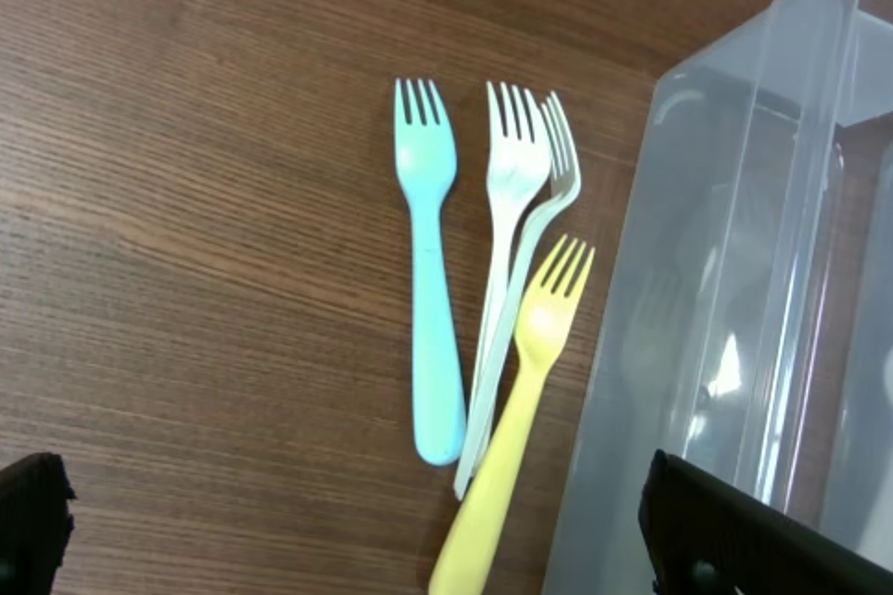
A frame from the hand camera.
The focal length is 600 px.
If the picture were mirrored top-to-bottom, would the blue fork near <424, 141> then sit nearer the bottom edge than the yellow fork near <555, 285>?
Answer:
Yes
Which way should I push the white fork near <564, 157> to get it farther from the blue fork near <424, 141>: left or right, from the camera's view?
Answer:
Right
Would choosing the white fork near <564, 157> be an error if the request was for whichever of the white fork near <564, 157> and the blue fork near <424, 141> is further left in the image?
Answer:
Yes
